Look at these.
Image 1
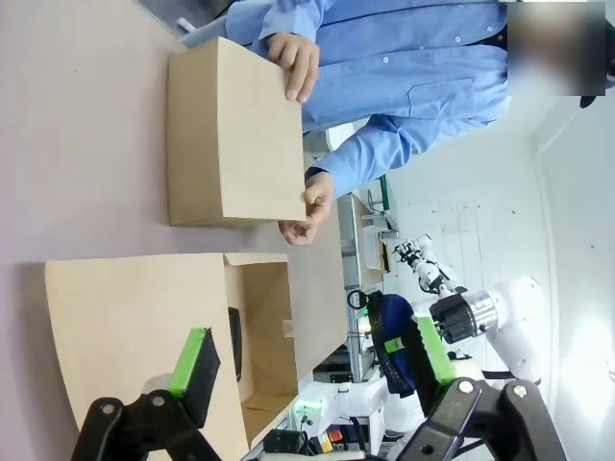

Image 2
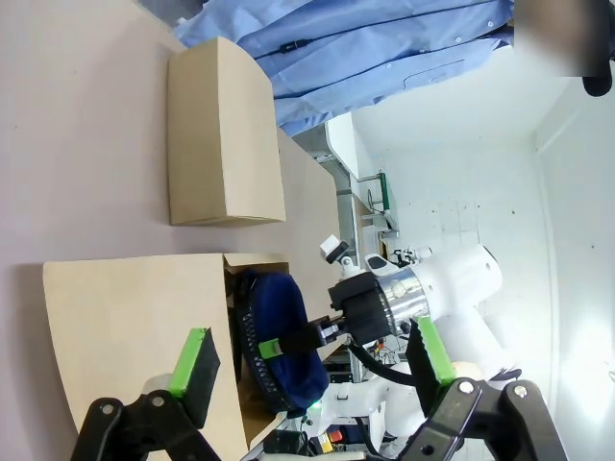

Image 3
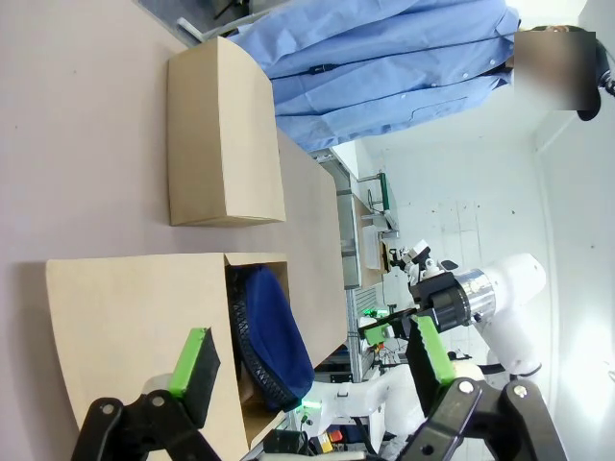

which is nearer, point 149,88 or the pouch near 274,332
point 149,88
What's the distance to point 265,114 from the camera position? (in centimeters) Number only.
50.8
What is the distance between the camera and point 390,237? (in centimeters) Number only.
291.5
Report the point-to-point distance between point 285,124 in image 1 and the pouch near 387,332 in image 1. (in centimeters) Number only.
42.4
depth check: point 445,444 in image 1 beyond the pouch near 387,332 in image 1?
Nope.
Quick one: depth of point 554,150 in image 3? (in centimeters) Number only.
266.2
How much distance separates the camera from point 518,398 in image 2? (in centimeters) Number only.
8.2
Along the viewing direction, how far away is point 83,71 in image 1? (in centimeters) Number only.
28.3
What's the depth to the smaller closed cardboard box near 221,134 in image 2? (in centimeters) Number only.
38.6
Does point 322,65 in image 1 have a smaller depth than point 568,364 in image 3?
Yep.
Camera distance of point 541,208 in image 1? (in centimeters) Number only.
293.7
